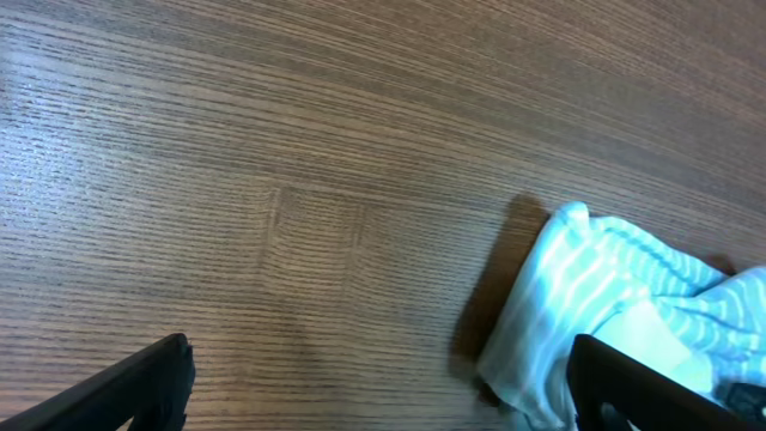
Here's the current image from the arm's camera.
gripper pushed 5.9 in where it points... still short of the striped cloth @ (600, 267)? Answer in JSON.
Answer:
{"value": false}
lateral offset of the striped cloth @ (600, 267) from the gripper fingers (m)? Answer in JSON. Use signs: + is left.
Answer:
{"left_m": -0.101}
